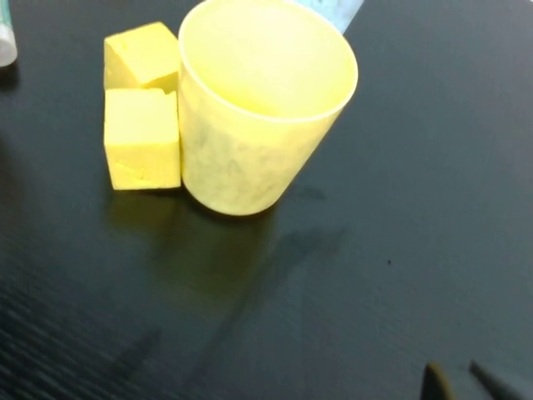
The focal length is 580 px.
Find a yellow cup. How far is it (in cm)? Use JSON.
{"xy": [268, 73], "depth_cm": 31.4}
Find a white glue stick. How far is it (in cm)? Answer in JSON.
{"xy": [3, 43], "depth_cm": 33.2}
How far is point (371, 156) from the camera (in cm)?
36.6
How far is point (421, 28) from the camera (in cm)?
44.4
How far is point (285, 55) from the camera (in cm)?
30.3
